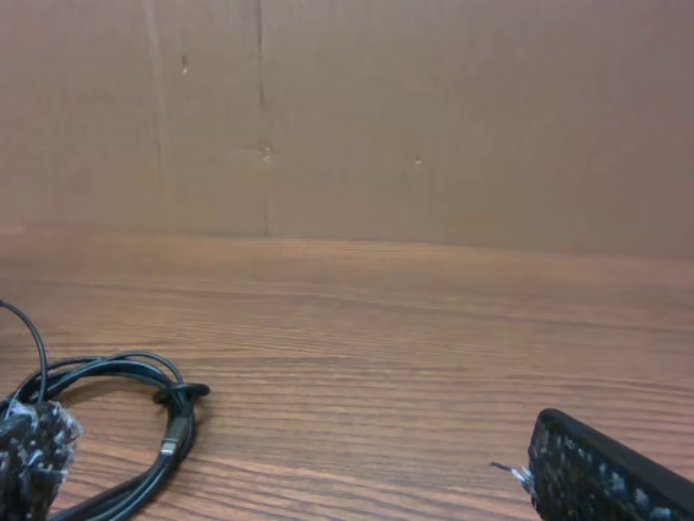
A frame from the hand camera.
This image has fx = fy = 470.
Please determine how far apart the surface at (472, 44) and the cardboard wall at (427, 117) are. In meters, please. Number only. 0.089
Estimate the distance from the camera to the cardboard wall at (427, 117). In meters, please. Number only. 0.559
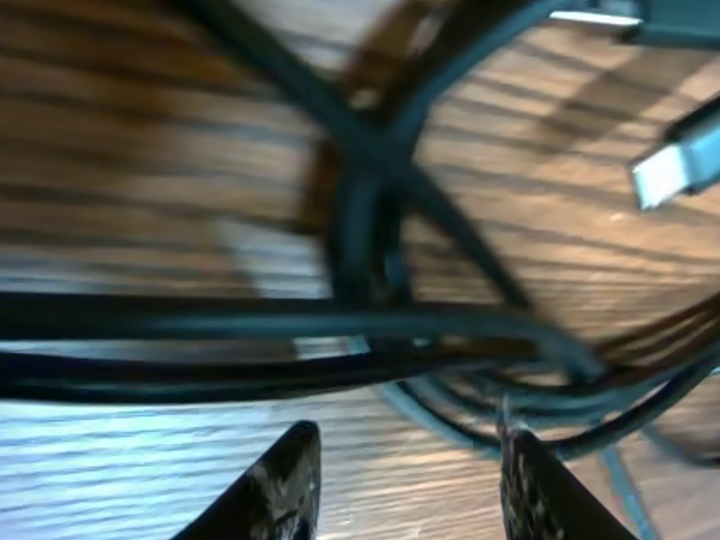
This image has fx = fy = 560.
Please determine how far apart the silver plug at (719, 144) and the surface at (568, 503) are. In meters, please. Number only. 0.071
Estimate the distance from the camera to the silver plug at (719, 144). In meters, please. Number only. 0.094
